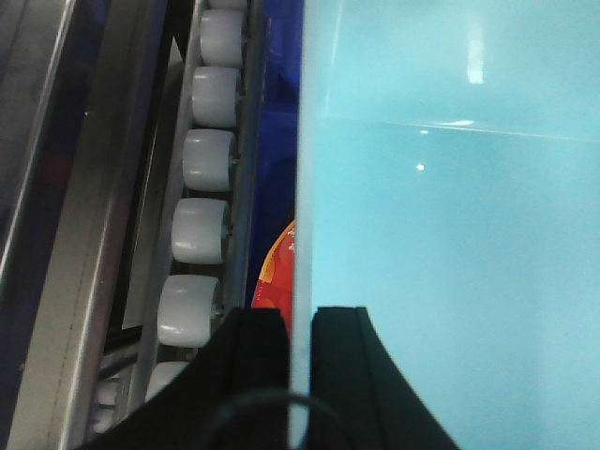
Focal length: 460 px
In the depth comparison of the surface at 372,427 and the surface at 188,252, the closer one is the surface at 372,427.
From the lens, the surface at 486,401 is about 20 cm away.
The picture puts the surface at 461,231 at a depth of 21 cm.
